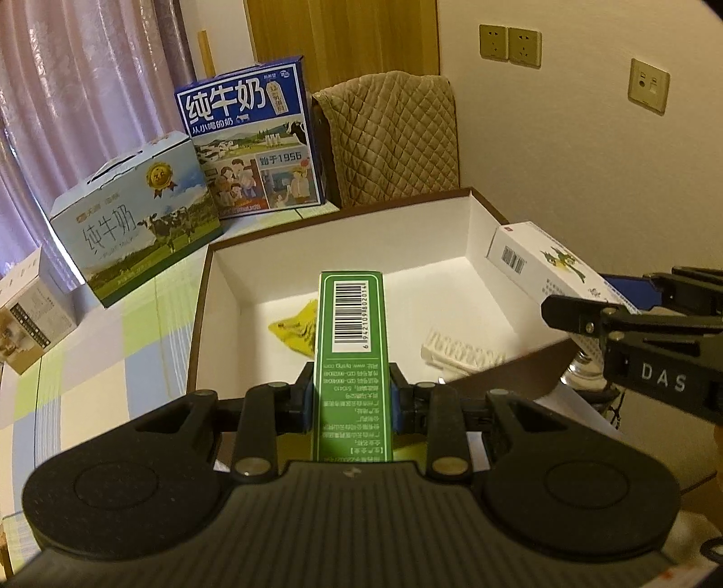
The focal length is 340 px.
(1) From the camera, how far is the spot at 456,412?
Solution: 8.3 cm
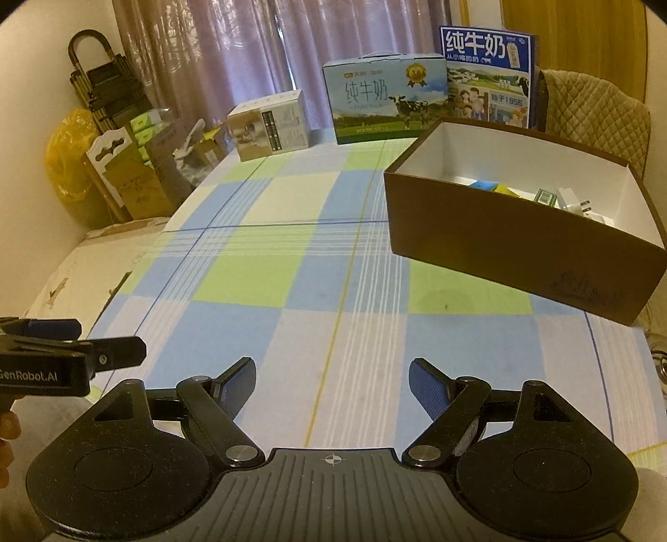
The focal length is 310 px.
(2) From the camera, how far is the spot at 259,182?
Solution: 62.8 cm
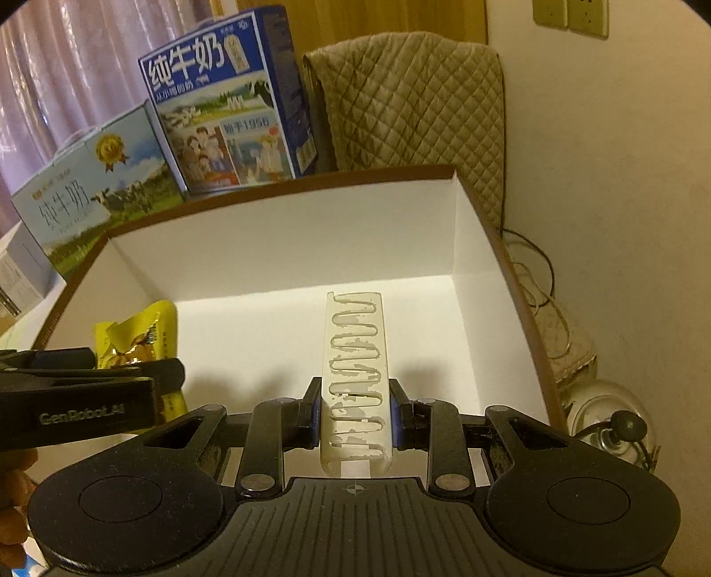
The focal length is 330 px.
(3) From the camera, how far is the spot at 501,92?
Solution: 55.7 cm
